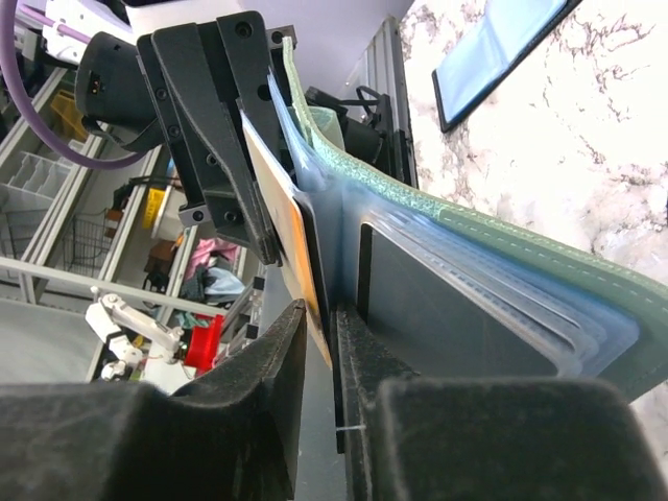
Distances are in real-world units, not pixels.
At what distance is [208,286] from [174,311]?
0.778 feet

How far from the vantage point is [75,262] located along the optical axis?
2.201 m

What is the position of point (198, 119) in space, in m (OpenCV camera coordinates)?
(-0.061, -0.059, 0.180)

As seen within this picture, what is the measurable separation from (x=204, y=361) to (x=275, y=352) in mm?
1066

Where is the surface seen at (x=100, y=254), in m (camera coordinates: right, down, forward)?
(-1.298, 0.003, 2.226)

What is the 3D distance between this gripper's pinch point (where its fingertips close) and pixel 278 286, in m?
0.685

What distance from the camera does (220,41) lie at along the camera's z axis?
0.620 feet

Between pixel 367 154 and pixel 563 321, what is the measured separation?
449 millimetres

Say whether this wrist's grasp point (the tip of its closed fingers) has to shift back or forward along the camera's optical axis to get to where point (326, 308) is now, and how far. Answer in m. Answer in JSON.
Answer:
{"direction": "back", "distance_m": 0.020}

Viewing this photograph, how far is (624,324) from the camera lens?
9.4 cm

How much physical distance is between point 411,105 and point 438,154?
0.401ft

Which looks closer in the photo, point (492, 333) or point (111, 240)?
point (492, 333)

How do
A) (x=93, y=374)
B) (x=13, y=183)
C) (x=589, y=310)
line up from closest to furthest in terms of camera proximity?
(x=589, y=310), (x=13, y=183), (x=93, y=374)

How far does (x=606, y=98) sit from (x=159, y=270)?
2420 mm

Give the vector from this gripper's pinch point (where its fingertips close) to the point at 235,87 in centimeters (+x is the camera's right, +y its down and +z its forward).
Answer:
(-4.2, -9.7, 4.0)

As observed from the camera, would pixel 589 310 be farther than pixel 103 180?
No

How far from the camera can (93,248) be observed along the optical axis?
7.312 ft

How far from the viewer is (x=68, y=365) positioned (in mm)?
2275

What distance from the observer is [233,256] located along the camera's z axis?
2.328 m

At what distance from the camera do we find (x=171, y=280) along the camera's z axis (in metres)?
2.167

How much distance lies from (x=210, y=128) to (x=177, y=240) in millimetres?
2380

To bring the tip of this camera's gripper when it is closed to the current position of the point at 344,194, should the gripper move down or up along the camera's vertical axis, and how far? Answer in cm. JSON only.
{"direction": "up", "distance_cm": 3.5}

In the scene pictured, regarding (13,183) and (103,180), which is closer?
(13,183)

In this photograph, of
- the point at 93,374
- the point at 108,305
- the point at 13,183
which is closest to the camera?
the point at 108,305

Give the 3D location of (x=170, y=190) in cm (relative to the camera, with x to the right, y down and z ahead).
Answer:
(-95.1, -36.0, 232.5)

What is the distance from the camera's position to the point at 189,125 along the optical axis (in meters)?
0.202

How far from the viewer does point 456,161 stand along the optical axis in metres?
0.398
